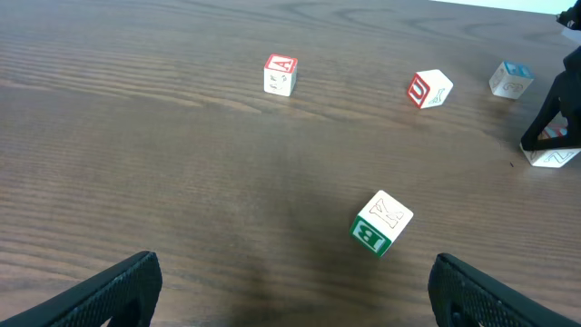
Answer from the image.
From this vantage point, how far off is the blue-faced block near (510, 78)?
The camera is 0.341 m from the blue-faced block near (510, 78).
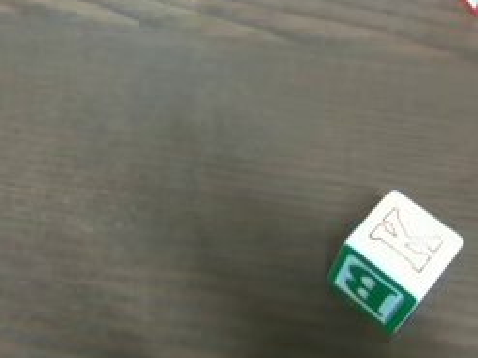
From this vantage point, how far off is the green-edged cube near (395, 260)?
The camera is 0.203 m from the green-edged cube near (395, 260).
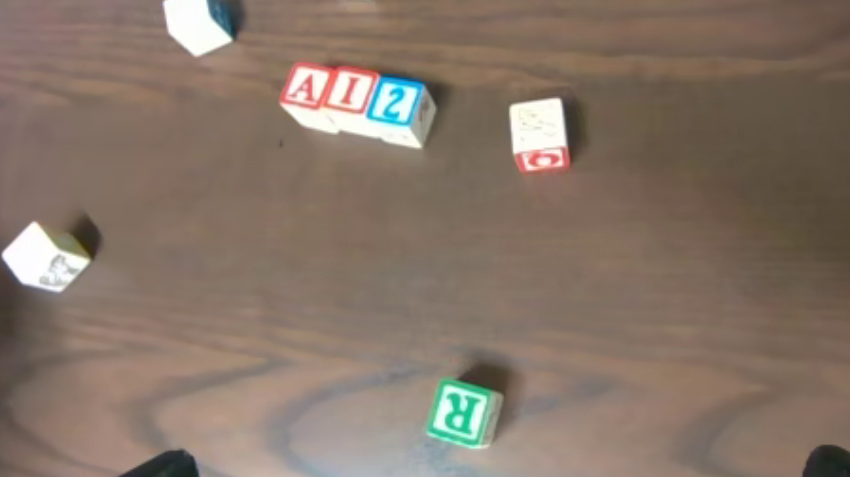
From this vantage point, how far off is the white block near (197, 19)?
The camera is 0.412 m from the white block near (197, 19).
